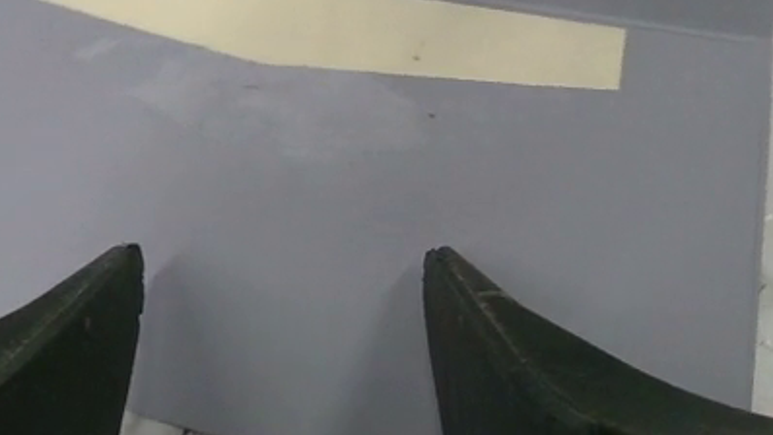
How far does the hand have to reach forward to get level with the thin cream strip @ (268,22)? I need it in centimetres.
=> 6.5 centimetres.
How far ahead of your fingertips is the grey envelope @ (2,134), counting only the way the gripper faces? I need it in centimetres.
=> 4.2 centimetres.
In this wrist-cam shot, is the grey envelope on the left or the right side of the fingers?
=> Left.
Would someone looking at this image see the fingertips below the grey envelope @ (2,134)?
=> Yes.
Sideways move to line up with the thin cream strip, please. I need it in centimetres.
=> 0.5 centimetres to the left.
